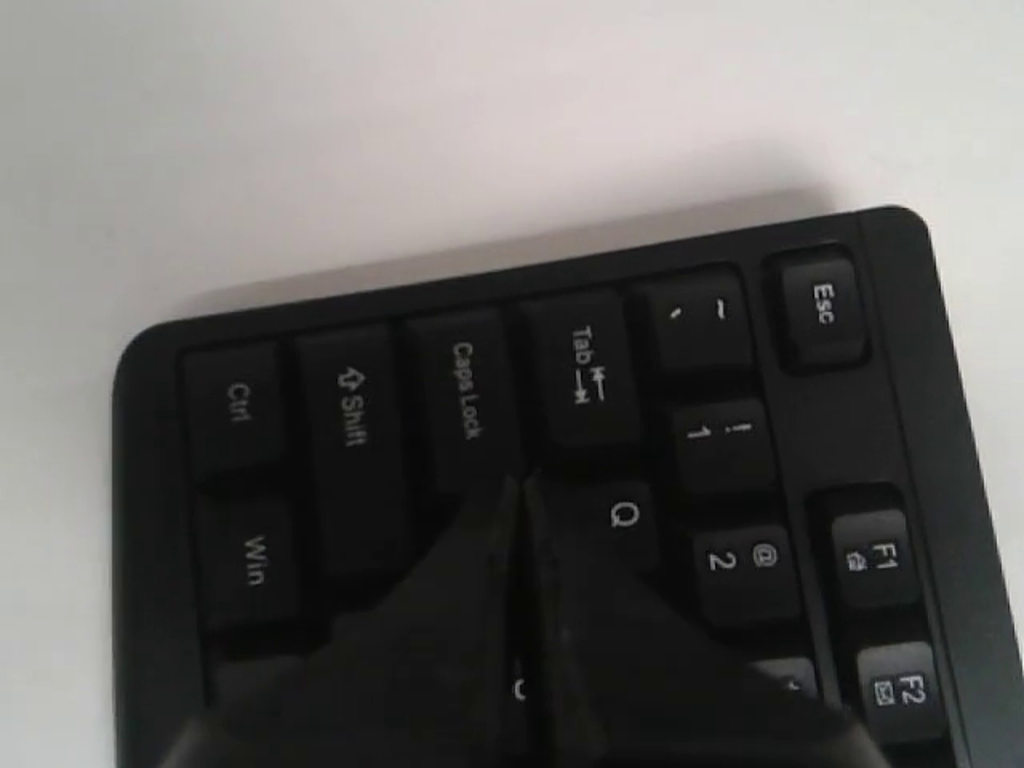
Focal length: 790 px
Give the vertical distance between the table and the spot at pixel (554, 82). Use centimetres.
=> 0.0
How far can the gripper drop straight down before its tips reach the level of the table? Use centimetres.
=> 2.1
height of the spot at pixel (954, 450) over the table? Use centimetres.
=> 1.8
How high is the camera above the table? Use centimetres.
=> 14.5
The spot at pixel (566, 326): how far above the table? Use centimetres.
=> 1.8
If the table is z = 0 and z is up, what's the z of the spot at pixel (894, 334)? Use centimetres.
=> 1.8
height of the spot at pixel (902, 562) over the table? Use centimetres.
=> 2.1
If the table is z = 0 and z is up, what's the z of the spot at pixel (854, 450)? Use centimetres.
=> 1.9
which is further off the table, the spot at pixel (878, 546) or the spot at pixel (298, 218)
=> spot at pixel (878, 546)
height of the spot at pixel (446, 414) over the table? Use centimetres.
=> 1.8
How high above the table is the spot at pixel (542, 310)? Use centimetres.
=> 1.8
